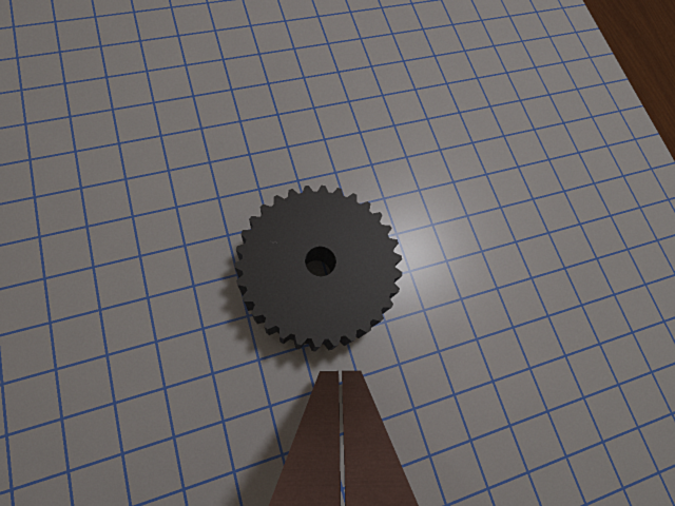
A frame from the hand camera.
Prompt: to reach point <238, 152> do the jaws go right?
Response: No.

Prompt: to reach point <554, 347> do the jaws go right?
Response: Yes.

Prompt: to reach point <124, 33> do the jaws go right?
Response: No.

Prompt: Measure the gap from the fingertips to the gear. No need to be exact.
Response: Roughly 39 millimetres.

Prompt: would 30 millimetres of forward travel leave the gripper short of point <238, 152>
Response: Yes.

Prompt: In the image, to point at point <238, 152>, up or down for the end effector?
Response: Up.

